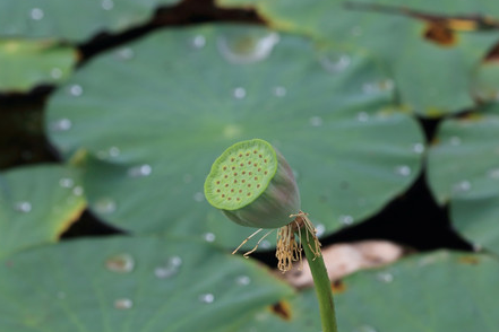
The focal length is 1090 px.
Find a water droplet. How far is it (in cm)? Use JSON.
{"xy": [247, 45], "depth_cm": 120.2}
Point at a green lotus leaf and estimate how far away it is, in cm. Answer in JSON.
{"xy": [226, 107], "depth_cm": 113.4}
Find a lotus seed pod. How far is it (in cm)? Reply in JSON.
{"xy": [254, 185], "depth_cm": 67.7}
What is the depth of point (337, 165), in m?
1.070
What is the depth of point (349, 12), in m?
1.244
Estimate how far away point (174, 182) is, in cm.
106.4
